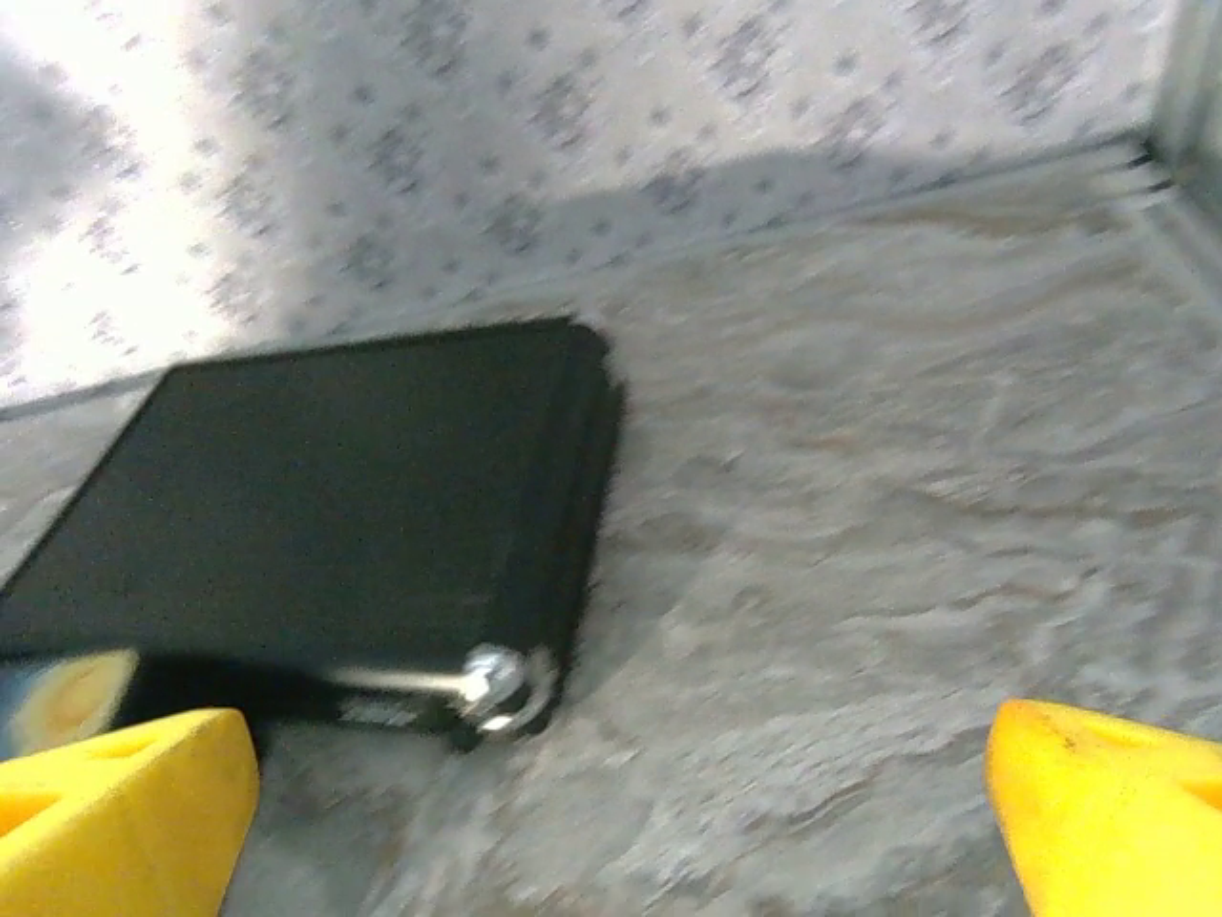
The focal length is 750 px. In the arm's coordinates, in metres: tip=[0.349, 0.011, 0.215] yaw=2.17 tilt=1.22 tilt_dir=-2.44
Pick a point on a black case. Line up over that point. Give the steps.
Black case: pixel (327, 518)
Going straight down, the gripper lands: below the image
Error right in the image ≈ -0.172 m
Error up in the image ≈ 0.178 m
Image right, in the arm's axes = (cos(yaw), sin(yaw)) = (cos(2.17), sin(2.17)) = (-0.564, 0.826)
Image up, in the arm's axes = (-sin(yaw), cos(yaw)) = (-0.826, -0.564)
Move = error right × image right + error up × image up = -0.172 × (-0.564, 0.826) + 0.178 × (-0.826, -0.564) = (-0.050, -0.242) m
Target = tip + move = (0.349, 0.011) + (-0.050, -0.242) = (0.299, -0.231) m
Length of the move = √((-0.050)² + (-0.242)²) = 0.247 m
Lined up to begin with (within 0.02 m)? 0.247 ≥ 0.02, so no
